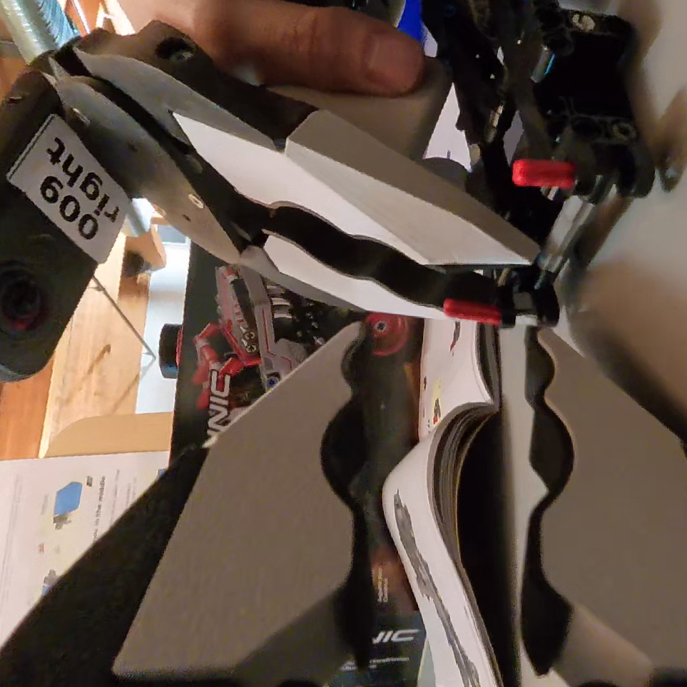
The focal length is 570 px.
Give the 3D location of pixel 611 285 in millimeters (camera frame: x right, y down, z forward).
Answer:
(62, -14, 124)

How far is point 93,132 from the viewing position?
0.21 meters

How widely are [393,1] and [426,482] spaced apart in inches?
6.29

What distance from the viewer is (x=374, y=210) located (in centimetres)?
14.4

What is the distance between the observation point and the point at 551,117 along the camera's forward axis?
117mm

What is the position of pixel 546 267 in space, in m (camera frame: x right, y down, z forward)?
(0.051, -0.019, 0.136)

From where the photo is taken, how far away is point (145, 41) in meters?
0.17

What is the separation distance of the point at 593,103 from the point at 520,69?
0.02m

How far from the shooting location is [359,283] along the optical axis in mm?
182

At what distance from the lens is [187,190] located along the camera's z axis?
200mm

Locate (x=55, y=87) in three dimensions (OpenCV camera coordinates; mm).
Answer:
(-90, -83, 218)

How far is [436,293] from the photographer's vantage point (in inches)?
6.51

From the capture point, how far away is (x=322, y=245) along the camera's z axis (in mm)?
190

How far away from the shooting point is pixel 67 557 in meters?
0.50
